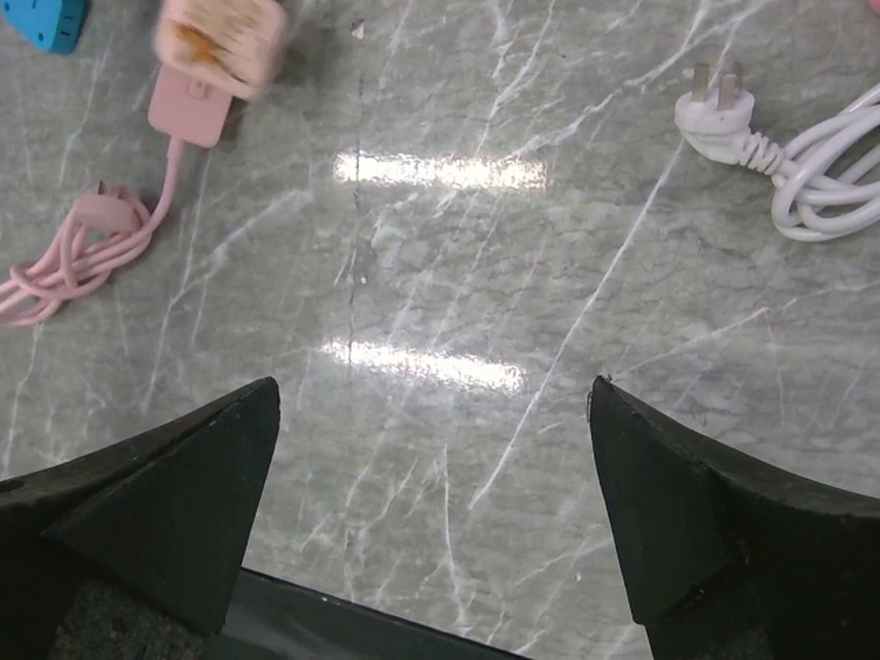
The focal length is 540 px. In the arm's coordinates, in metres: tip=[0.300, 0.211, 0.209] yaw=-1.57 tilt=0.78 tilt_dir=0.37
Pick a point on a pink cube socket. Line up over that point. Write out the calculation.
Pink cube socket: at (222, 41)
Going straight down, the gripper lands at: (553, 308)
Error right in the picture ≈ -0.185 m
Error up in the picture ≈ 0.156 m
Picture right, in the arm's axes = (cos(yaw), sin(yaw)) = (cos(-1.57), sin(-1.57)) = (0.001, -1.000)
Picture up, in the arm's axes = (-sin(yaw), cos(yaw)) = (1.000, 0.001)
Move = error right × picture right + error up × picture up = -0.185 × (0.001, -1.000) + 0.156 × (1.000, 0.001) = (0.156, 0.185) m
New position = tip + move = (0.300, 0.211) + (0.156, 0.185) = (0.456, 0.396) m
Distance to move = √(0.156² + 0.185²) = 0.242 m
Lined up before moving (within 0.02 m)? 0.242 ≥ 0.02, so no
